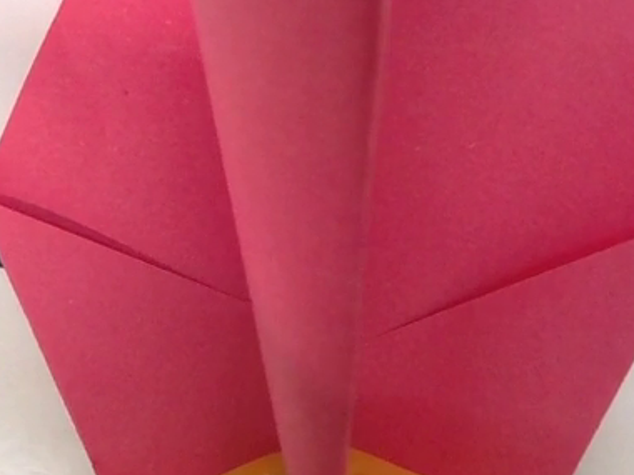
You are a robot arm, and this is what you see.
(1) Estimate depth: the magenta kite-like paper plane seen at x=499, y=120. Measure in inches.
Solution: 3.7
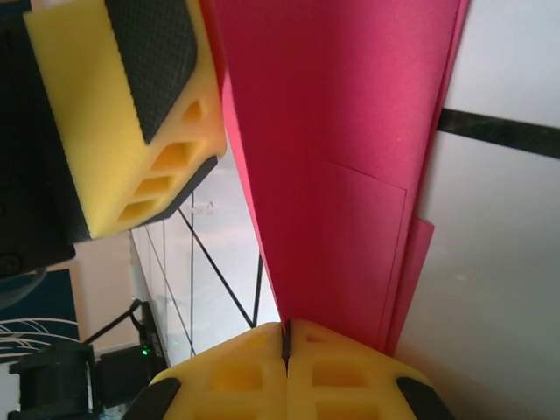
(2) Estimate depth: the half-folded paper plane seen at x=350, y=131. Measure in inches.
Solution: 2.9
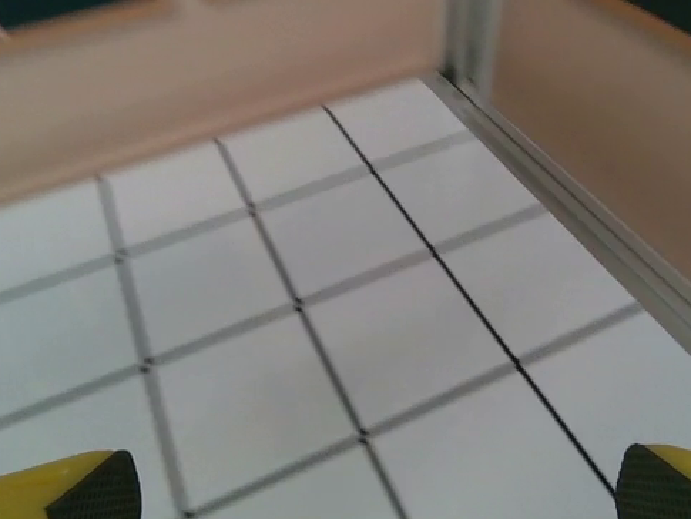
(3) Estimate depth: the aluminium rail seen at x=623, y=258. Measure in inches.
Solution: 14.6
